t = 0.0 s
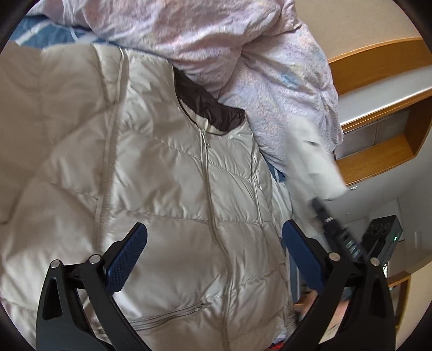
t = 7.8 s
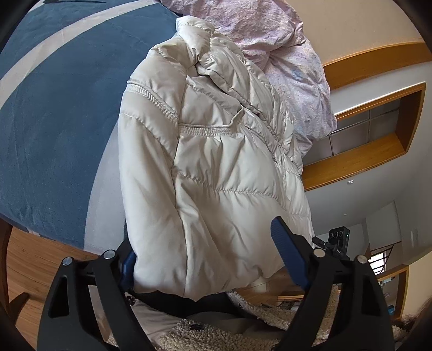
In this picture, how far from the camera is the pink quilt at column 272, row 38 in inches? Its depth is about 14.9 inches.
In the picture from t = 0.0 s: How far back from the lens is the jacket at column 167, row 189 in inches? Close to 7.1 inches.
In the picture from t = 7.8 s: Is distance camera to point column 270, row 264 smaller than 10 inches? Yes
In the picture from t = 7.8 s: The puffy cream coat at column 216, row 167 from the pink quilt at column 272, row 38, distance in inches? I'd say 20.9 inches.
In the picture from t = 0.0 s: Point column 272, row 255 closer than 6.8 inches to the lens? No
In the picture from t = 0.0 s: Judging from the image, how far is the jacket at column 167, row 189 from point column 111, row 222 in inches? Just about 3.0 inches.
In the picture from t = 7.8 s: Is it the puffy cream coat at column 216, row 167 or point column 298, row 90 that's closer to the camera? The puffy cream coat at column 216, row 167 is closer to the camera.
